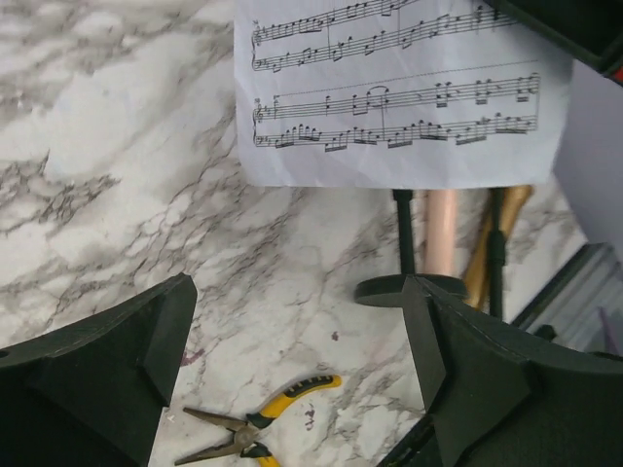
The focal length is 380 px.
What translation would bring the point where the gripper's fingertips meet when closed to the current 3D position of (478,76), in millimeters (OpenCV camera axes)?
(91, -102, 45)

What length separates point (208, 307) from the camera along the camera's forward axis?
1.157ft

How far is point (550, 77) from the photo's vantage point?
18.4 cm

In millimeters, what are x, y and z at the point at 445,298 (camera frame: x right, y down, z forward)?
(40, 18, 117)

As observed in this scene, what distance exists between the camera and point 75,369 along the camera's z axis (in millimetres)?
75

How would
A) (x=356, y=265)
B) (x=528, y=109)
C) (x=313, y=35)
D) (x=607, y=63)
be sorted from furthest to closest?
(x=356, y=265) → (x=313, y=35) → (x=528, y=109) → (x=607, y=63)

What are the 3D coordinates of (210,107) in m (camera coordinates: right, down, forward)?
(-0.104, -0.131, 0.382)

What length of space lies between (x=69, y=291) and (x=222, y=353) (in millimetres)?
138

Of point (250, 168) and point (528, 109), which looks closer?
point (528, 109)

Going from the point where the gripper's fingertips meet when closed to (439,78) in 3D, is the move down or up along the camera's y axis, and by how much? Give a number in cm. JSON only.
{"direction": "up", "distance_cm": 10.4}

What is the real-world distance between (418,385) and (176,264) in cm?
29.8

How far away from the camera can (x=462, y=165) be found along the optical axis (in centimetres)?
20.8

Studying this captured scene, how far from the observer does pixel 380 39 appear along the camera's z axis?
21.2 centimetres

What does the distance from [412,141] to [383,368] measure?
0.934ft

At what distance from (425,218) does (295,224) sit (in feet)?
0.57

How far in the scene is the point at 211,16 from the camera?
39.7 cm

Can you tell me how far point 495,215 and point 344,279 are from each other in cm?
21.4

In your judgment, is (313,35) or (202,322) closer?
(313,35)

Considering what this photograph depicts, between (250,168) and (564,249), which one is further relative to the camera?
(564,249)

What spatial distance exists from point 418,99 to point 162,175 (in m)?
0.25

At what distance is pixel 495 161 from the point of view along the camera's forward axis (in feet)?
0.67

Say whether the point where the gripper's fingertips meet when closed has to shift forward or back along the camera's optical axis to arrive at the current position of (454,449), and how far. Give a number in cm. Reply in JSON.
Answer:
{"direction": "back", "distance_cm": 5.1}

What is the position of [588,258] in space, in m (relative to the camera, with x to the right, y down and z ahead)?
(0.439, 0.032, 0.605)

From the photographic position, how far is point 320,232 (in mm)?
412

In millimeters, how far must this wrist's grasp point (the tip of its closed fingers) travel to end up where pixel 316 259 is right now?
256

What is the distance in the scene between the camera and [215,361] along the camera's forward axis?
34.8cm

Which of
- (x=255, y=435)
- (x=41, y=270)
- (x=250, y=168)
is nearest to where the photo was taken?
(x=250, y=168)
